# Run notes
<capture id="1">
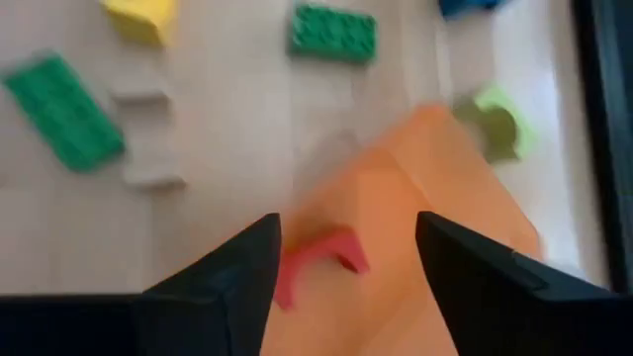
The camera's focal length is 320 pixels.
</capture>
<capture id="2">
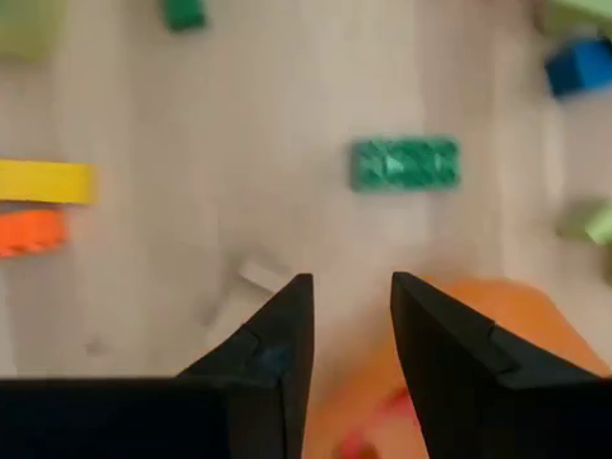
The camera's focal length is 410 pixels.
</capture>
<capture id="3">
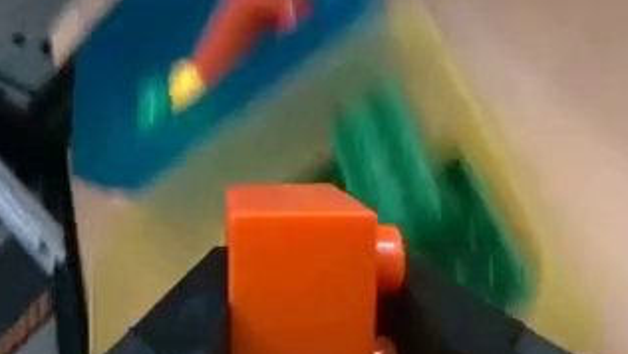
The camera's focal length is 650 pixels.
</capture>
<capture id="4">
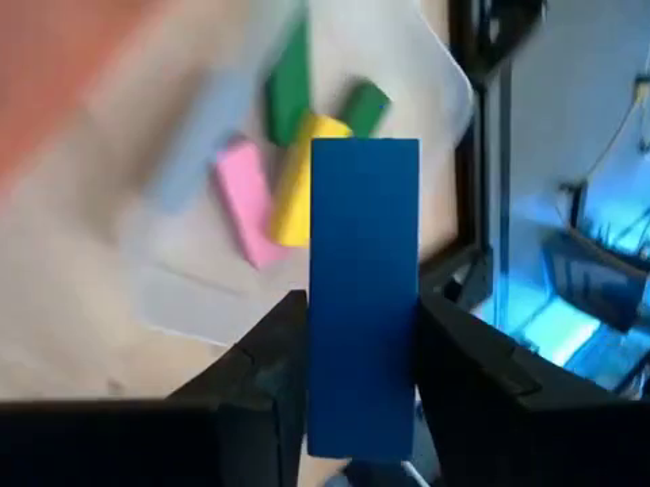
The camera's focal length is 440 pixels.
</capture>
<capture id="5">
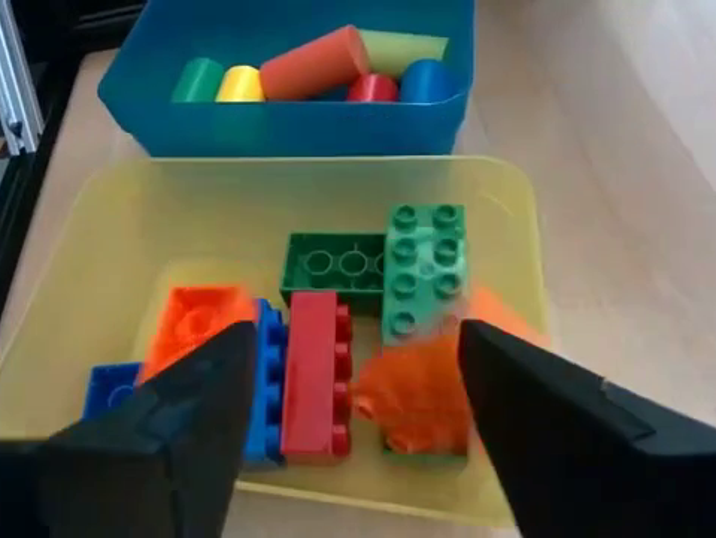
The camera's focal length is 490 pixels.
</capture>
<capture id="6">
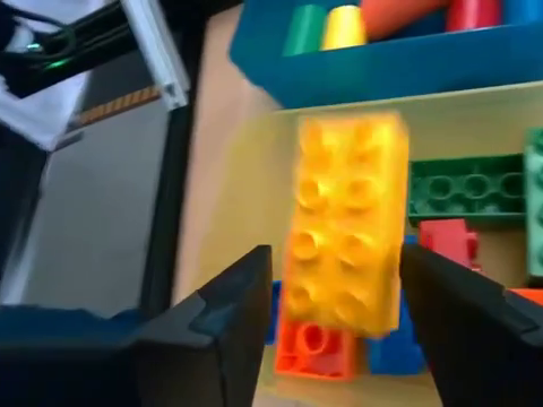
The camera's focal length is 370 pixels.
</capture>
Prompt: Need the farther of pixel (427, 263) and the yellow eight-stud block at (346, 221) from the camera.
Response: The yellow eight-stud block at (346, 221)

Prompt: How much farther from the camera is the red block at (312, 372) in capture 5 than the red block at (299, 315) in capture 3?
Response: 101 mm

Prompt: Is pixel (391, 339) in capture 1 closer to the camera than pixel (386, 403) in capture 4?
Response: No

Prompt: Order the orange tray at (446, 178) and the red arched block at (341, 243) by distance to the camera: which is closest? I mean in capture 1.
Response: The red arched block

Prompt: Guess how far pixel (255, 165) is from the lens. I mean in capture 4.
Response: Approximately 244 mm

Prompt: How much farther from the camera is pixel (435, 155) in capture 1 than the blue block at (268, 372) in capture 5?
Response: 42 mm

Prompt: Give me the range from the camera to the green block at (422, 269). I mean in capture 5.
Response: Approximately 188 mm

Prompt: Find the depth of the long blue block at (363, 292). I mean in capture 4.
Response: Approximately 95 mm

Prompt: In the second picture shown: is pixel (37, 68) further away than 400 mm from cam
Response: No

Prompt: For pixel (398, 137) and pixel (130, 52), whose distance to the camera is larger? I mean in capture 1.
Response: Pixel (398, 137)

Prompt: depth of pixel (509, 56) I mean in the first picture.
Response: Approximately 297 mm

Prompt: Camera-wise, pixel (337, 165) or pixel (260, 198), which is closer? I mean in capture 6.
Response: Pixel (337, 165)

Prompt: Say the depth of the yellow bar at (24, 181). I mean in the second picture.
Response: Approximately 253 mm

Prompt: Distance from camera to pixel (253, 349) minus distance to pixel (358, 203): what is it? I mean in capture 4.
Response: Approximately -21 mm

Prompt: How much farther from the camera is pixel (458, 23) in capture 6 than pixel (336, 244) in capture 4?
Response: 103 mm

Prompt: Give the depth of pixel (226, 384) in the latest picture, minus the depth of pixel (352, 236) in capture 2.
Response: -212 mm

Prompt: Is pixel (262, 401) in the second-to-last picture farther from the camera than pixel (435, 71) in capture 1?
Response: No

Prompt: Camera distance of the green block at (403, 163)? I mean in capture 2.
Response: Approximately 253 mm

